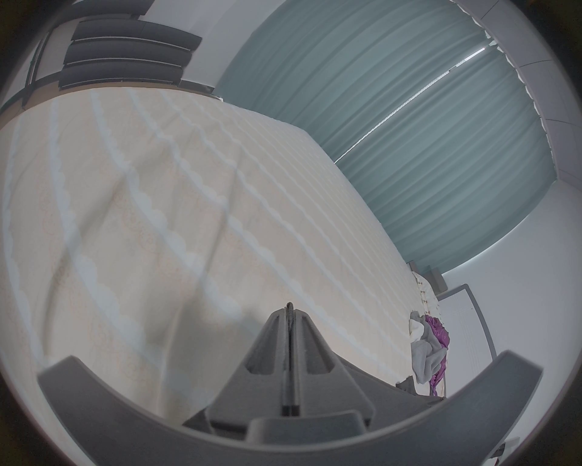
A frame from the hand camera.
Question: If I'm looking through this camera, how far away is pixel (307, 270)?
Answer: ~9.3 inches

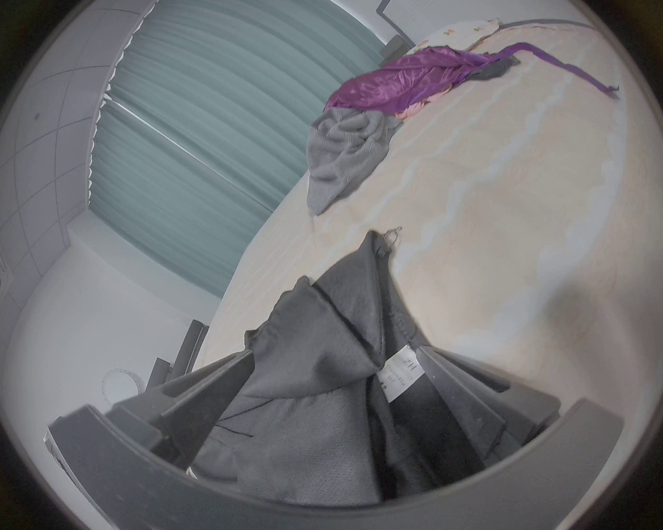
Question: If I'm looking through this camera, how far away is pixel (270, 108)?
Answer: ~41.3 inches

